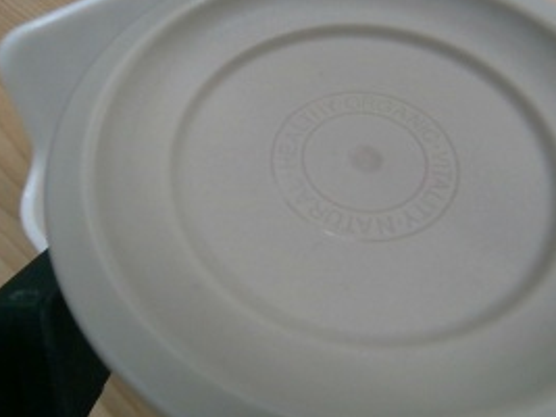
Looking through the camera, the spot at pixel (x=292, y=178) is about 8.2 cm away.
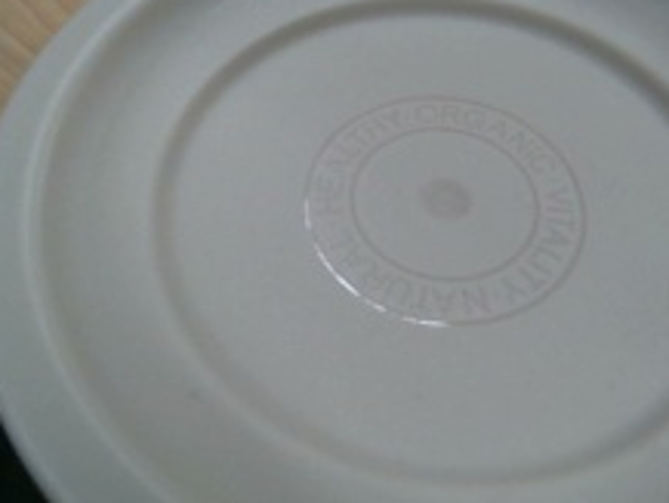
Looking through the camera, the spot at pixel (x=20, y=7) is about 30.5 cm away.
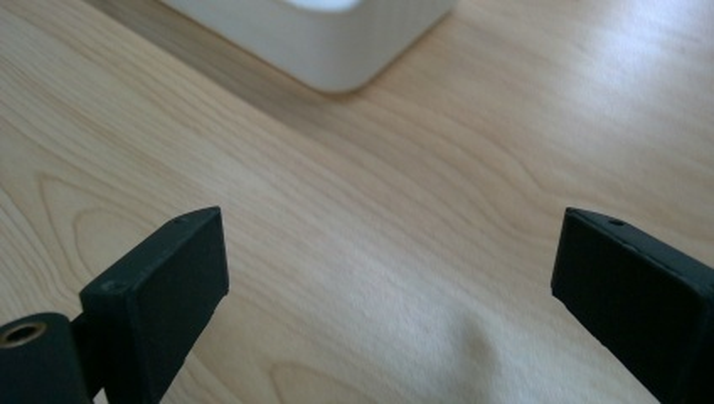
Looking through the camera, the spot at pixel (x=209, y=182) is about 15.3 cm away.
